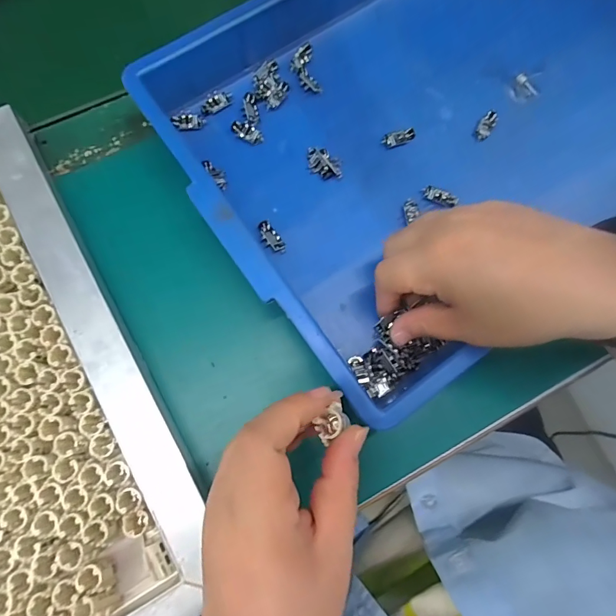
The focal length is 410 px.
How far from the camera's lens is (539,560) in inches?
7.79

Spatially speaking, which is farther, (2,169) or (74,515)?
(2,169)

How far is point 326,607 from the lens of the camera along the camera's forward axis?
0.174m

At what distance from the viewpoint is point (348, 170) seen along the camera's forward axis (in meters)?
0.306

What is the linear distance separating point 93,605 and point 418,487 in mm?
222

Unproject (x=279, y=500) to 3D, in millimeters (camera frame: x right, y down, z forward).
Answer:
(-11, 74, 158)

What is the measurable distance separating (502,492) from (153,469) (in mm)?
241

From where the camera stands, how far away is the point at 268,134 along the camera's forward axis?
12.32 inches

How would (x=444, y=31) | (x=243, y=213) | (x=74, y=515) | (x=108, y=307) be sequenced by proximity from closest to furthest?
(x=74, y=515)
(x=108, y=307)
(x=243, y=213)
(x=444, y=31)

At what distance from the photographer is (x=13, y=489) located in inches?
9.34

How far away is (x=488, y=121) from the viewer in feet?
1.034

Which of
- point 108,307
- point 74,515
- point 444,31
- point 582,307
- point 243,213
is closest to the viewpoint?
point 582,307

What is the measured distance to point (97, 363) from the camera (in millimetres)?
255

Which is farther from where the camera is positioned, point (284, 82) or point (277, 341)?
point (284, 82)

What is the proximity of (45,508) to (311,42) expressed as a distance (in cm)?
37.5

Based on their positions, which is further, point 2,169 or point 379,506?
point 379,506

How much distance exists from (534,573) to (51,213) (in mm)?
350

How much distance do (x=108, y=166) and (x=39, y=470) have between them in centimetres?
21.4

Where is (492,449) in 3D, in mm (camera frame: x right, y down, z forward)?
(191, 147, 424)

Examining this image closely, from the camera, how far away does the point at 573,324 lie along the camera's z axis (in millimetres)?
192

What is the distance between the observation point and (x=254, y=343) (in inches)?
11.16

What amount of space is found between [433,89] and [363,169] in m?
0.099

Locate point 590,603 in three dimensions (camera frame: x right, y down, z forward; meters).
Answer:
(0.120, 0.126, 0.174)
